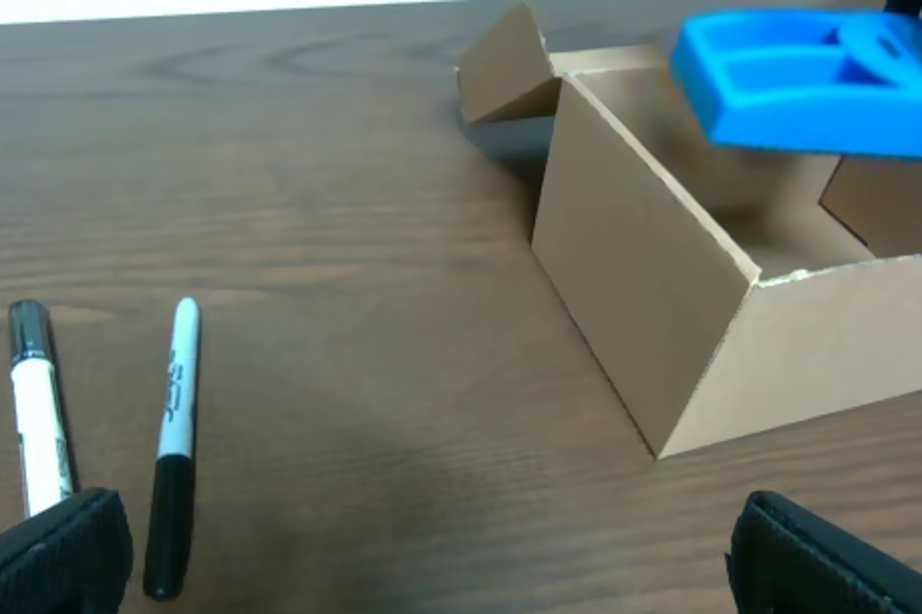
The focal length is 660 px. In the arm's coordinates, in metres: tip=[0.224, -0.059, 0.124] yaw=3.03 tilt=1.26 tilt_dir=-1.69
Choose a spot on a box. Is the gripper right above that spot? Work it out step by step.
Box: at (790, 286)
Going straight down, the gripper lands: below the image
Offset right in the image ≈ 0.114 m
Offset up in the image ≈ 0.102 m
Image right, in the arm's axes = (cos(yaw), sin(yaw)) = (cos(3.03), sin(3.03)) = (-0.994, 0.111)
Image up, in the arm's axes = (-sin(yaw), cos(yaw)) = (-0.111, -0.994)
Move = offset right × image right + offset up × image up = 0.114 × (-0.994, 0.111) + 0.102 × (-0.111, -0.994) = (-0.125, -0.089) m
Target = tip + move = (0.224, -0.059) + (-0.125, -0.089) = (0.099, -0.148) m
Distance to move = √((-0.125)² + (-0.089)²) = 0.153 m
Lined up (within 0.02 m)? 0.153 ≥ 0.02, so no
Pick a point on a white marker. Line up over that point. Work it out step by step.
White marker: at (172, 482)
Going straight down, the gripper lands: below the image
Offset right in the image ≈ -0.085 m
Offset up in the image ≈ 0.077 m
Image right, in the arm's axes = (cos(yaw), sin(yaw)) = (cos(3.03), sin(3.03)) = (-0.994, 0.111)
Image up, in the arm's axes = (-sin(yaw), cos(yaw)) = (-0.111, -0.994)
Move = offset right × image right + offset up × image up = -0.085 × (-0.994, 0.111) + 0.077 × (-0.111, -0.994) = (0.076, -0.086) m
Target = tip + move = (0.224, -0.059) + (0.076, -0.086) = (0.300, -0.145) m
Distance to move = √(0.076² + (-0.086)²) = 0.115 m
Lined up before moving (within 0.02 m)? 0.115 ≥ 0.02, so no
